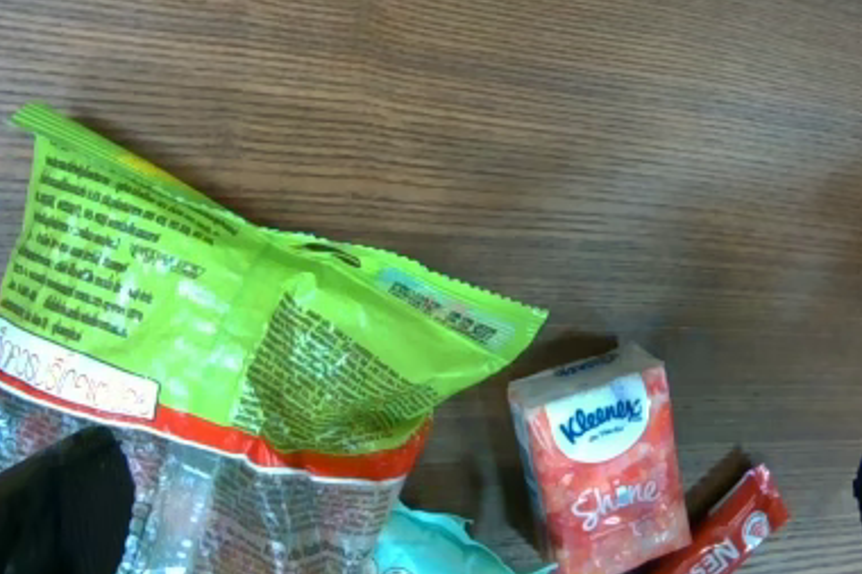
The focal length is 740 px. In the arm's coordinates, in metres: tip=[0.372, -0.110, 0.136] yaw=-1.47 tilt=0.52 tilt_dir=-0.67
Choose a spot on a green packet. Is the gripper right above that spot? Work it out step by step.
Green packet: pixel (262, 341)
Going straight down, the gripper lands at: (344, 296)
Error right in the picture ≈ -0.021 m
Error up in the picture ≈ -0.009 m
Picture right, in the arm's axes = (cos(yaw), sin(yaw)) = (cos(-1.47), sin(-1.47)) = (0.101, -0.995)
Picture up, in the arm's axes = (-sin(yaw), cos(yaw)) = (0.995, 0.101)
Move = error right × picture right + error up × picture up = -0.021 × (0.101, -0.995) + (-0.009) × (0.995, 0.101) = (-0.011, 0.020) m
Goal = tip + move = (0.372, -0.110) + (-0.011, 0.020) = (0.361, -0.090) m
Length of the move = √((-0.011)² + 0.020²) = 0.023 m
Lined up (within 0.02 m)? 0.023 ≥ 0.02, so no
